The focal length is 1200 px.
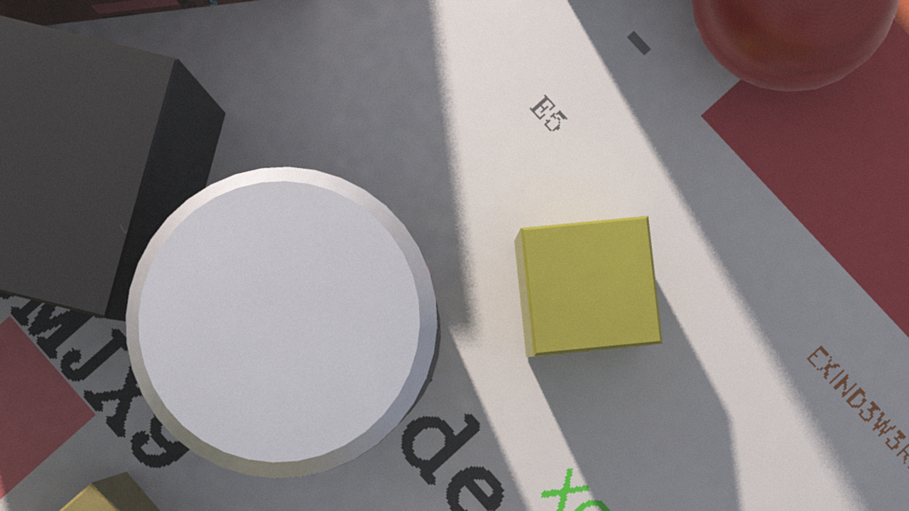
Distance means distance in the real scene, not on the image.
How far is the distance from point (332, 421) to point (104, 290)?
0.271ft

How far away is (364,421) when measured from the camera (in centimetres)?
28.0

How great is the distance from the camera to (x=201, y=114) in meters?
0.367

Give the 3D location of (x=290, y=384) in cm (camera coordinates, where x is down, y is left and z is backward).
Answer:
(3.0, 3.8, -28.0)

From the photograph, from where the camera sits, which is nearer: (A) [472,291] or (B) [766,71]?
(B) [766,71]

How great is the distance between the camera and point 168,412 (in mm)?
280

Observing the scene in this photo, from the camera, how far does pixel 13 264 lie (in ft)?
1.056

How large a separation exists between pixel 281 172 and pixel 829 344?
0.200 meters

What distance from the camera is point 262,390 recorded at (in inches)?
11.03

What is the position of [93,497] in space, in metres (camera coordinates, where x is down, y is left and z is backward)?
(0.070, 0.104, -0.347)

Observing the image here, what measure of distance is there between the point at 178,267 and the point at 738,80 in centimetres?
20.7

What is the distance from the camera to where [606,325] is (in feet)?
1.160

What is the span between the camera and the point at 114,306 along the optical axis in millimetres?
325

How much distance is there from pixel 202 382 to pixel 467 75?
0.162m

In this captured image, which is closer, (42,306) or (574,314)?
(574,314)

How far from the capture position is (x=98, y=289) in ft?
1.054

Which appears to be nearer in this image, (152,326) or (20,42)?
(152,326)
